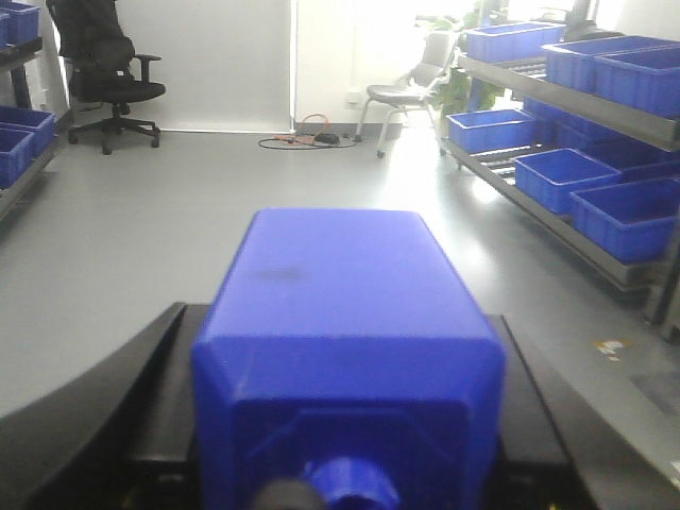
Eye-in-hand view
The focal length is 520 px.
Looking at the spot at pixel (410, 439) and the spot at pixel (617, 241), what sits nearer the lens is the spot at pixel (410, 439).
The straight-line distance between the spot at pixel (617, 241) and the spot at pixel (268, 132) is 8.8 ft.
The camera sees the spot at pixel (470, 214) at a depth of 9.2 ft.
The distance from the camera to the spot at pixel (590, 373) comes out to 5.5 ft.
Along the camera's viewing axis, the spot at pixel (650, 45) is 7.3 ft out.
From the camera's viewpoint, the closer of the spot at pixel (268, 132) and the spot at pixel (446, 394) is the spot at pixel (446, 394).
